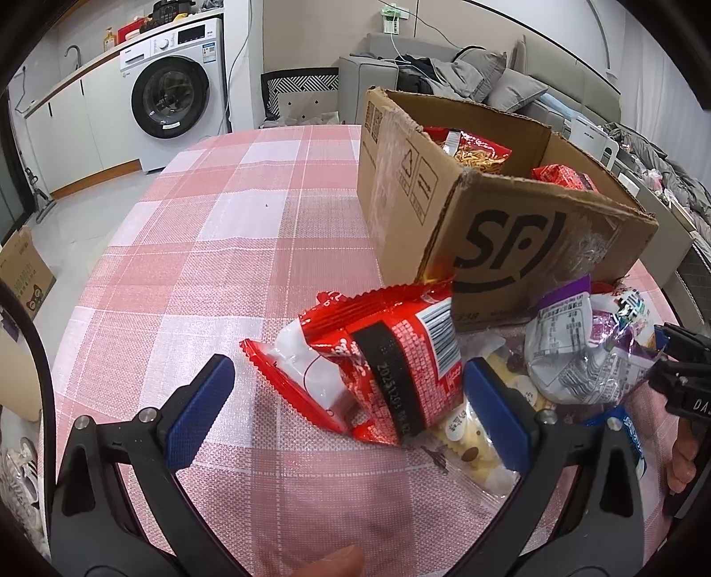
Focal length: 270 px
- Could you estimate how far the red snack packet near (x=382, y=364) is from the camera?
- 0.108 metres
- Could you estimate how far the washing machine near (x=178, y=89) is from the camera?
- 1.303 metres
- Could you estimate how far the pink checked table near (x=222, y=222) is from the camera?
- 0.273 metres
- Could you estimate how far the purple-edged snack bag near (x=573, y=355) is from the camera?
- 0.109 metres
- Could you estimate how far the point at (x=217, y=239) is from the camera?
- 0.251 metres
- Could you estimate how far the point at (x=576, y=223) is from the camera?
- 0.104 metres
